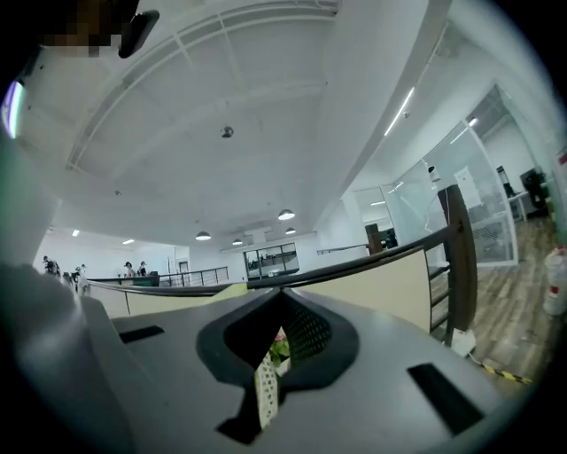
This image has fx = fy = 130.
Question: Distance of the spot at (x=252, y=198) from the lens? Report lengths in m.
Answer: Its depth is about 4.752 meters.

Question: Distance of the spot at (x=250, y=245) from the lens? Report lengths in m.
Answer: Its depth is about 6.513 meters.

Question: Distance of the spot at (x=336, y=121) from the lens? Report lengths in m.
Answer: Its depth is about 1.803 meters.

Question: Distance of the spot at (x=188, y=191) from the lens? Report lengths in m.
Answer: Its depth is about 3.522 meters.

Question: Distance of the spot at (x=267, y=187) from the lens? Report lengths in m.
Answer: Its depth is about 4.391 meters.

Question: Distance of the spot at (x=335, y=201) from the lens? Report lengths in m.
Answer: Its depth is about 3.250 meters.

